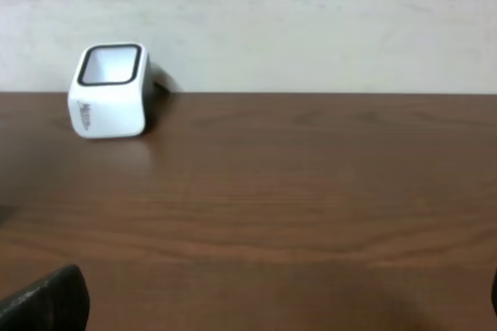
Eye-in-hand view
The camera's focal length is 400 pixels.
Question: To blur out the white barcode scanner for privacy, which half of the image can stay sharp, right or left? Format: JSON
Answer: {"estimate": "right"}

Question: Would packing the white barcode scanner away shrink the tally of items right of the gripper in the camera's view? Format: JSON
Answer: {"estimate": "no"}

